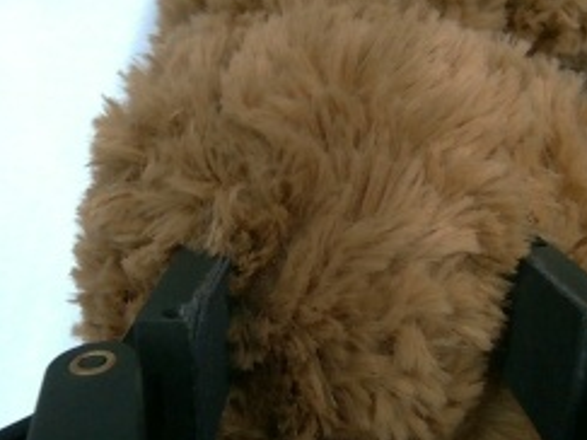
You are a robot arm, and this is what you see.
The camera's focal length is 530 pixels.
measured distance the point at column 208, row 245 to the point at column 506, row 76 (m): 0.056
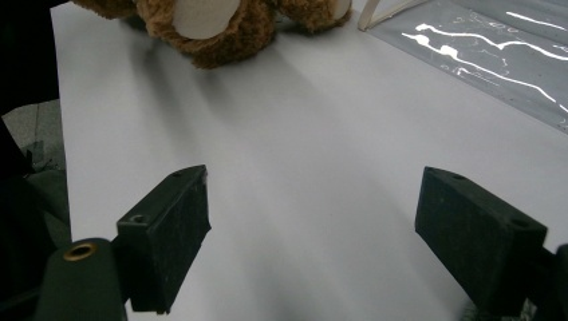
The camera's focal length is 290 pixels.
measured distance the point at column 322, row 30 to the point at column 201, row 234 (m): 0.276
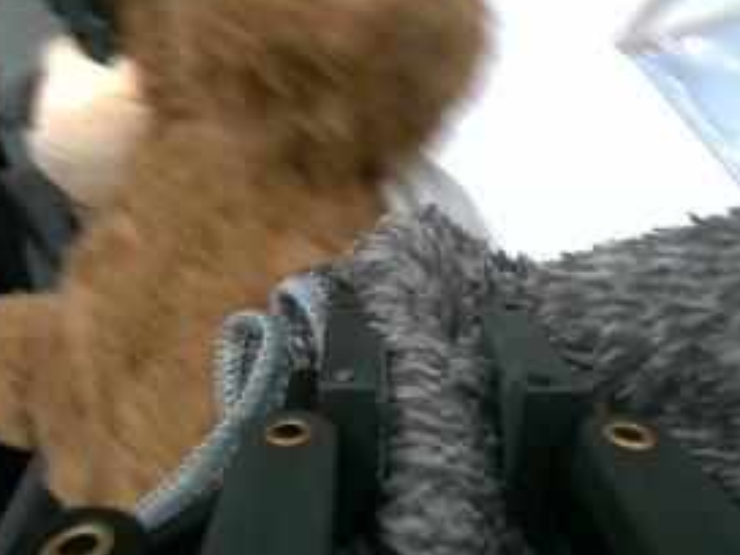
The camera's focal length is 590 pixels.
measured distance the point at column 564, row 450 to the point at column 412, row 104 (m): 0.112
